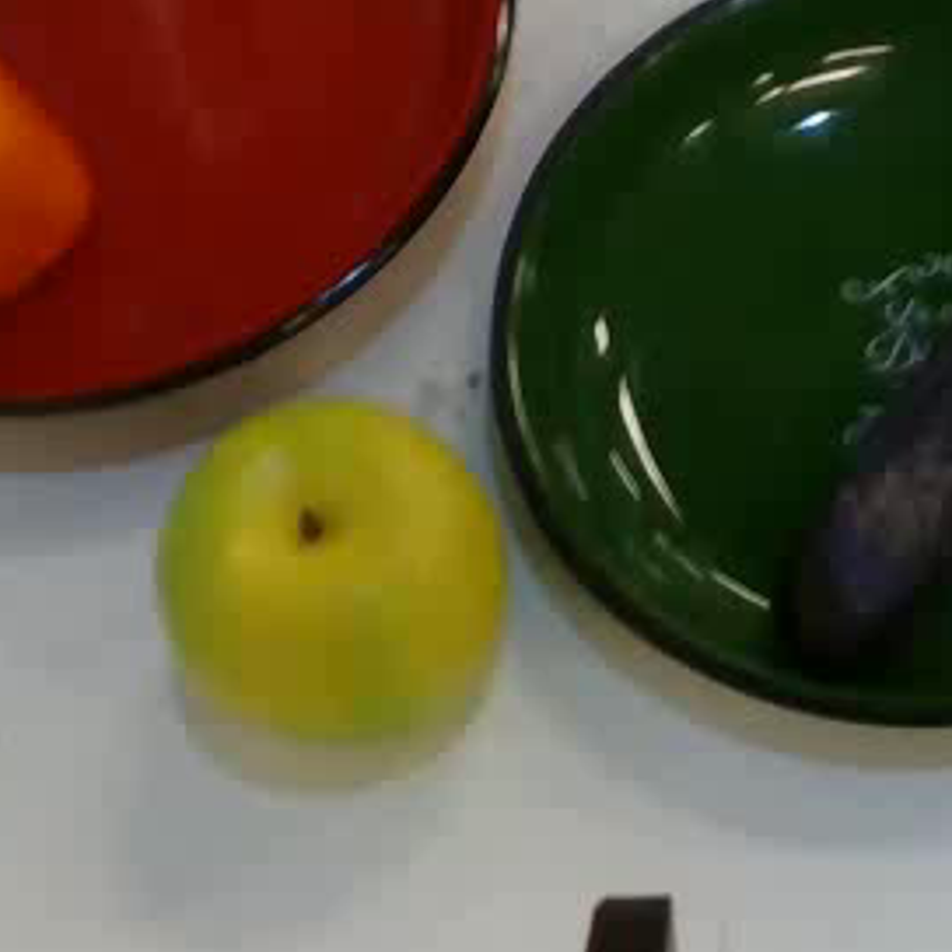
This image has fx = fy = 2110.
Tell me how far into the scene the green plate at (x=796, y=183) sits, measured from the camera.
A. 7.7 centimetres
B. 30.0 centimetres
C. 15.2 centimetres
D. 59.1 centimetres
D.
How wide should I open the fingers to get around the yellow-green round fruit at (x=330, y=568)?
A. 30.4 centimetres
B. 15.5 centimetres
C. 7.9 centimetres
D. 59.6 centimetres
C.
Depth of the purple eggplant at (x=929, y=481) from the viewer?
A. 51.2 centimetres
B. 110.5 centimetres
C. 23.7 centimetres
A.
